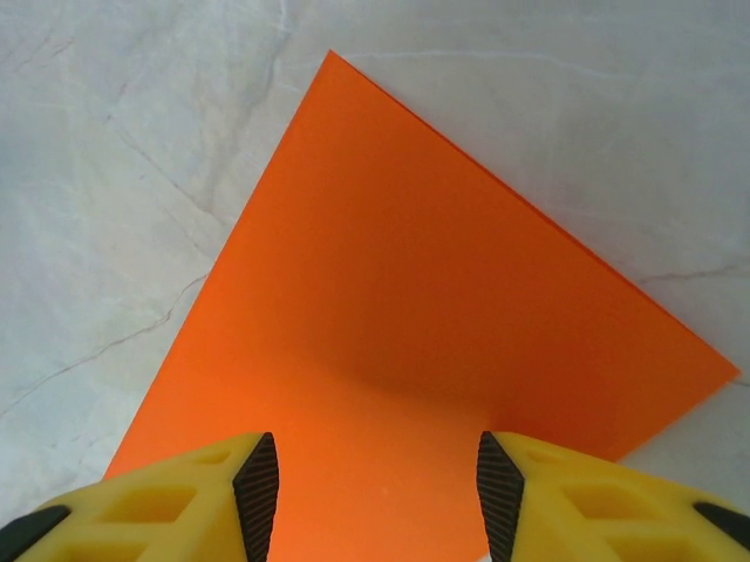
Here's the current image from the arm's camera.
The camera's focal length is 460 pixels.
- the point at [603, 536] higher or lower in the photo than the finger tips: lower
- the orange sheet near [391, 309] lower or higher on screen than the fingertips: higher
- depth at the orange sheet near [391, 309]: 11 centimeters
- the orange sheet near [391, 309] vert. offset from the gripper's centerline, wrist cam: up by 2 centimeters
